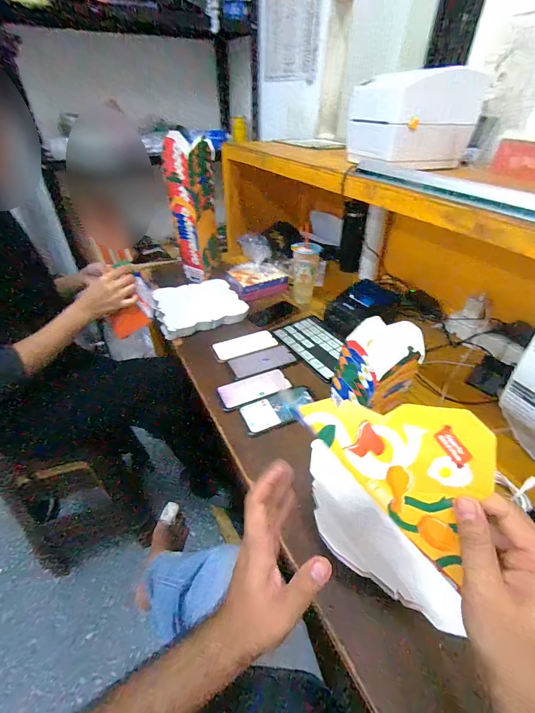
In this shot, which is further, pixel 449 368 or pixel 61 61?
pixel 61 61

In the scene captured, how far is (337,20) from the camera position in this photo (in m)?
1.081

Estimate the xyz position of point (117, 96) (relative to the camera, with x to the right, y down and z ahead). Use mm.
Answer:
(-692, -1197, 1477)

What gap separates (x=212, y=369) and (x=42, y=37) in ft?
4.760

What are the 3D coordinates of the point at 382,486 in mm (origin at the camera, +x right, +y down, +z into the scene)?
(106, 121, 296)

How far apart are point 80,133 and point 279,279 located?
47.77 inches

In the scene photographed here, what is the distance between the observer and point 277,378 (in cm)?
74.9

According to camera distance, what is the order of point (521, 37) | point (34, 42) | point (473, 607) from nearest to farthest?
point (473, 607) < point (521, 37) < point (34, 42)

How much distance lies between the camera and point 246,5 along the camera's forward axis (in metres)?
1.320

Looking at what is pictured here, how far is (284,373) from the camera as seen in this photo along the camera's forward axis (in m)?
0.762

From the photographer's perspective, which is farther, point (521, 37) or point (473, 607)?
point (521, 37)

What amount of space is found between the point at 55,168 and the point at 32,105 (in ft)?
0.728

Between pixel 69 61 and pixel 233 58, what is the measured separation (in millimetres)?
693

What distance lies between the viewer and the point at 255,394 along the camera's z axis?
70.3 centimetres

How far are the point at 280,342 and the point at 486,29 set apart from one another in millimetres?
840

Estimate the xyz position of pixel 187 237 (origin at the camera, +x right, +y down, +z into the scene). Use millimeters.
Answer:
(-247, -369, 997)

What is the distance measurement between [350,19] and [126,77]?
99.8 centimetres

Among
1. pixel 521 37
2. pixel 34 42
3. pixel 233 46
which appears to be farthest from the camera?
pixel 233 46

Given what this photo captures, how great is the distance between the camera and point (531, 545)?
9.43 inches

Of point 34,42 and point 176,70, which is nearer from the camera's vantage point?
point 34,42

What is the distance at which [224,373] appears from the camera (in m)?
0.760

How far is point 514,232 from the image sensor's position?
433 mm

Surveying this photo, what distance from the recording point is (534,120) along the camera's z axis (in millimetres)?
704
